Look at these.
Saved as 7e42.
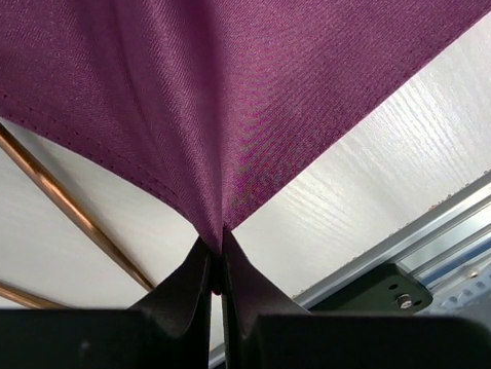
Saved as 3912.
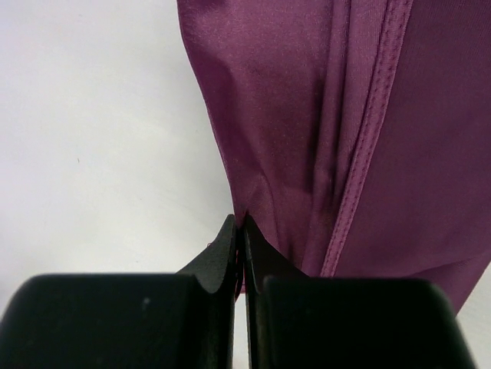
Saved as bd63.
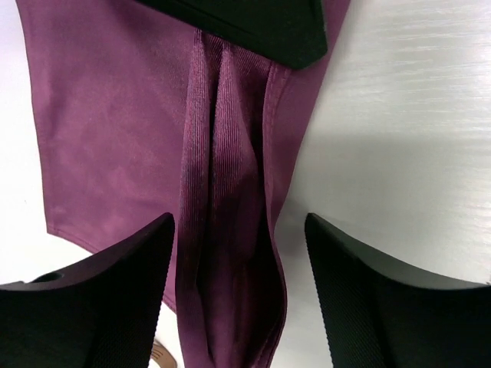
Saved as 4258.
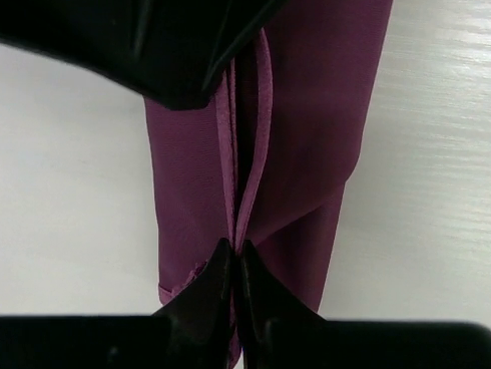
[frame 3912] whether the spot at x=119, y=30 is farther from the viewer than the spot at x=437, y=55 yes
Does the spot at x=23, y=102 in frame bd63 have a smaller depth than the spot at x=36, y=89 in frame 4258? no
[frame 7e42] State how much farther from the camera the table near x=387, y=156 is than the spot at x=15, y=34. about 8.2 cm
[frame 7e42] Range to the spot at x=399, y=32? about 13.9 cm
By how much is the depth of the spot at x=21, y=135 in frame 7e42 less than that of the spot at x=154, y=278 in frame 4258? 7.0 cm
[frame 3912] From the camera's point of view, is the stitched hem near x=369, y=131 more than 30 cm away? no
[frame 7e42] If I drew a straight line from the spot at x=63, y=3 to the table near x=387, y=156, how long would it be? about 15.0 cm
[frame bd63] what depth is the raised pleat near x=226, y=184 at about 12.0 cm
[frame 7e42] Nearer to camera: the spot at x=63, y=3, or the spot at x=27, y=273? the spot at x=63, y=3
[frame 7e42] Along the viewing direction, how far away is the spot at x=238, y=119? about 13.6 cm
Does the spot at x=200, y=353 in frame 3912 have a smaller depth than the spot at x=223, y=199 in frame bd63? yes
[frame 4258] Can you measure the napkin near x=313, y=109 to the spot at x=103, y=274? about 15.5 cm
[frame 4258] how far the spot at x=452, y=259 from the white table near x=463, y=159 about 4.1 cm
